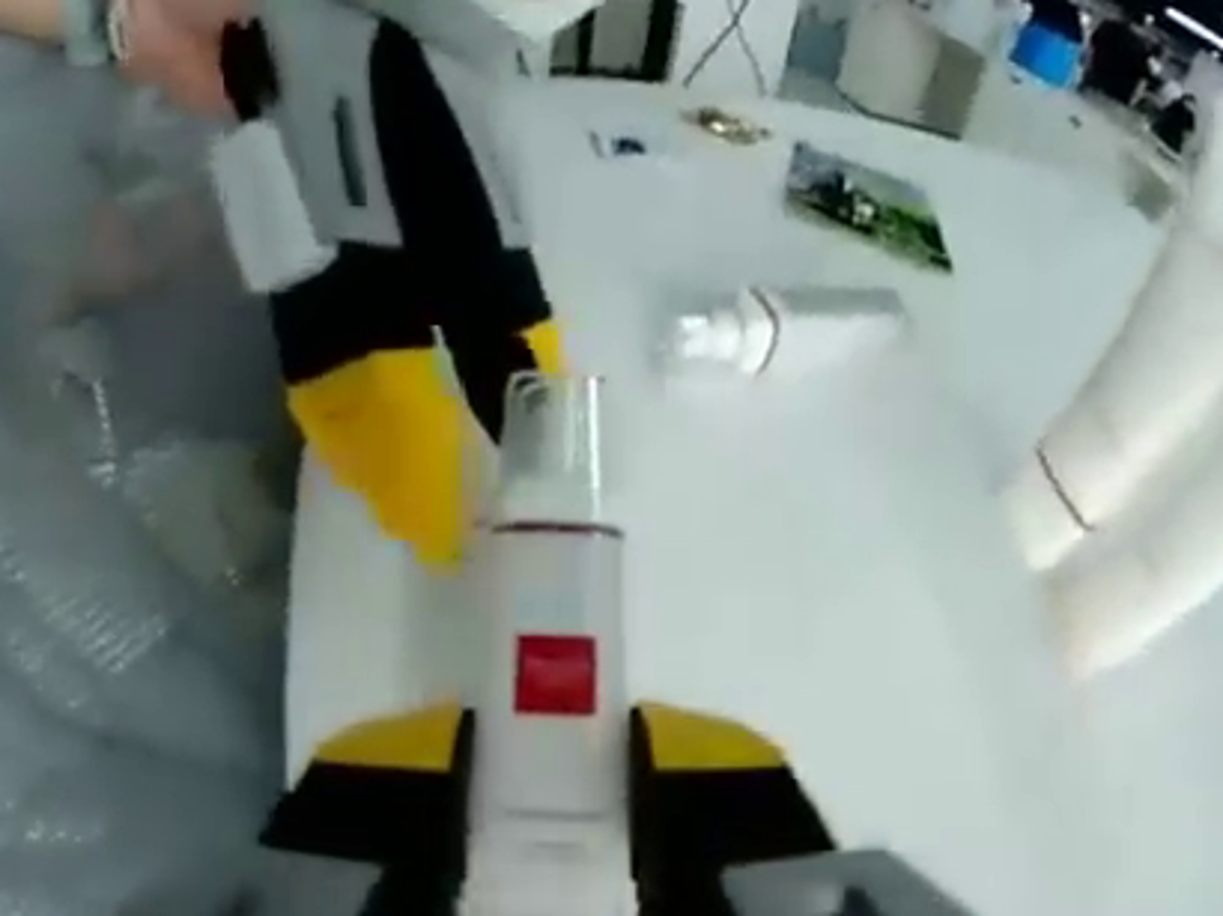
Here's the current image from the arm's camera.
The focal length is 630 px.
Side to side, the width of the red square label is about 0.6in.
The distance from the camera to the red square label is 4.3in.
